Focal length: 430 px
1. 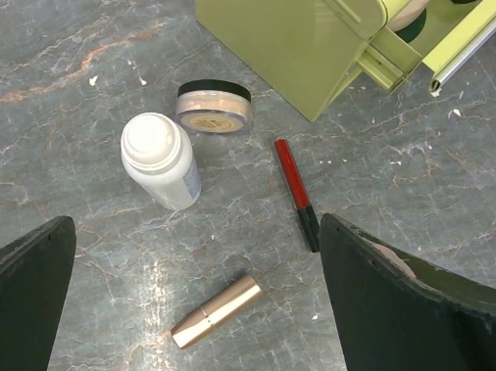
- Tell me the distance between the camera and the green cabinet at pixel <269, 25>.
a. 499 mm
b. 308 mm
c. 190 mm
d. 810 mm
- b.
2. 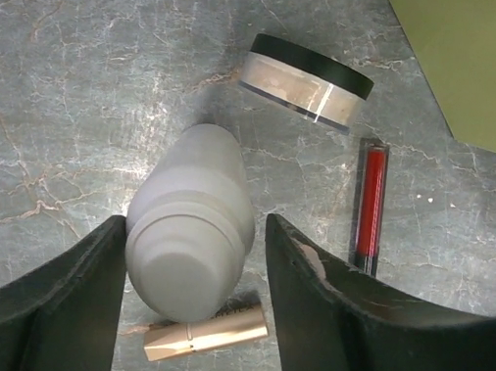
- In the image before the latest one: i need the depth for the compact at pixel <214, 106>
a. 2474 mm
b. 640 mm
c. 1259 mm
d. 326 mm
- d.
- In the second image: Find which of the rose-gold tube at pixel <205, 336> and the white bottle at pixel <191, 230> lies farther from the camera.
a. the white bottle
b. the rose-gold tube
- b.
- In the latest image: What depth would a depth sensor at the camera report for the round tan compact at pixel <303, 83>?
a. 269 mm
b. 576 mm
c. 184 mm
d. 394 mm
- c.
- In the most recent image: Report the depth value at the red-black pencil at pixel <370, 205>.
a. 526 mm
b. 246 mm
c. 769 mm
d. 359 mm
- b.
